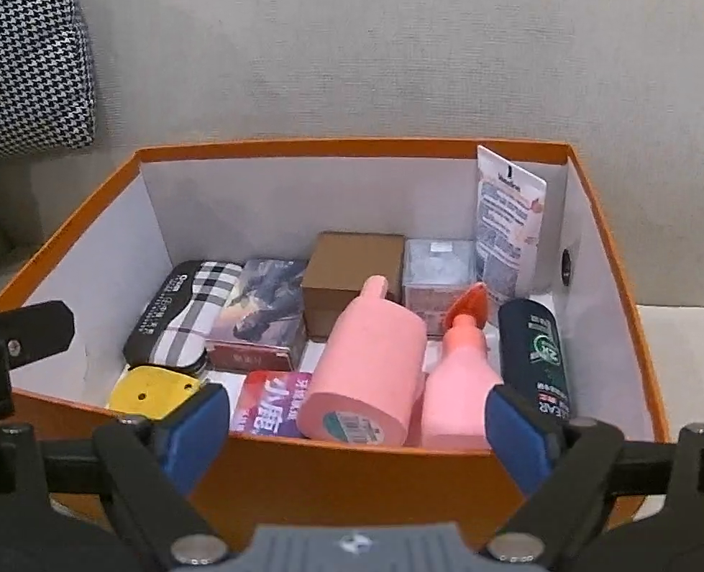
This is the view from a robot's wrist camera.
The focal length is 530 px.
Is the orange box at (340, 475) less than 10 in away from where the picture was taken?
yes
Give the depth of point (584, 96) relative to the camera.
I'd estimate 34.4 cm.
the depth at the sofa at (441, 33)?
Depth: 35.0 cm.
